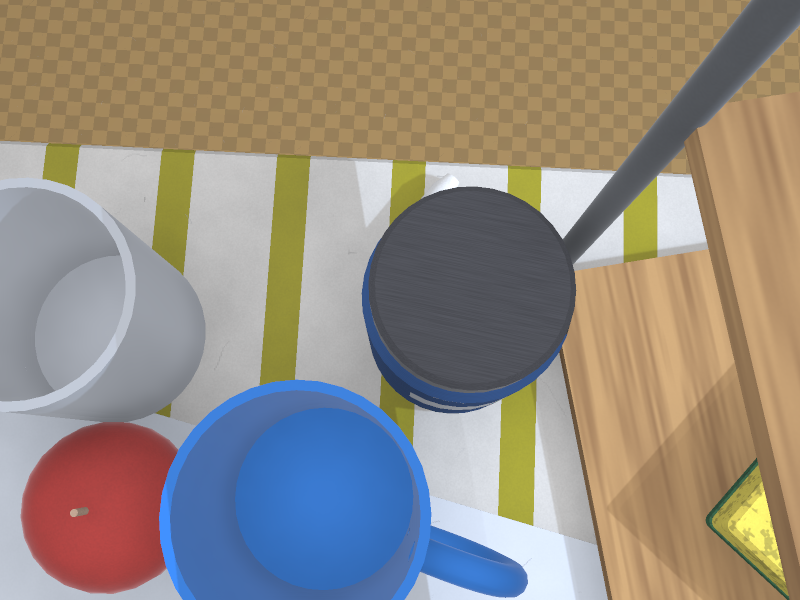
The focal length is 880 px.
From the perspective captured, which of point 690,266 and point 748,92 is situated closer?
point 690,266

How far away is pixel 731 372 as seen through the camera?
34.6 cm

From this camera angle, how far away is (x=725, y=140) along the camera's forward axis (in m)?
0.18

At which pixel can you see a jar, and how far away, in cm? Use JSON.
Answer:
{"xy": [467, 299], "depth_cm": 25.7}

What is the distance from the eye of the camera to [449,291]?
0.846 feet

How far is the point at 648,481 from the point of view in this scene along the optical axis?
0.34 meters

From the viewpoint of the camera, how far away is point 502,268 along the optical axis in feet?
0.85

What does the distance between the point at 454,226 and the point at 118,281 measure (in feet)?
0.53

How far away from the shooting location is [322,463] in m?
0.34

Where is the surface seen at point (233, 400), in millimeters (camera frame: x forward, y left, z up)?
(248, 47, -29)

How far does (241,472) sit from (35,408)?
105 millimetres

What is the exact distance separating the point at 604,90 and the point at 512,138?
0.17m

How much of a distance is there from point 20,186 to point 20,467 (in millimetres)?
134

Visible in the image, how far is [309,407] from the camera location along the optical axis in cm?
33.7

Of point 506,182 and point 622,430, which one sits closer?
point 622,430

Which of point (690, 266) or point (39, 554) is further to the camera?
point (690, 266)

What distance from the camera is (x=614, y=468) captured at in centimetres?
34.0

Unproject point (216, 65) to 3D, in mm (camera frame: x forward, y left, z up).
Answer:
(1373, 288, 368)
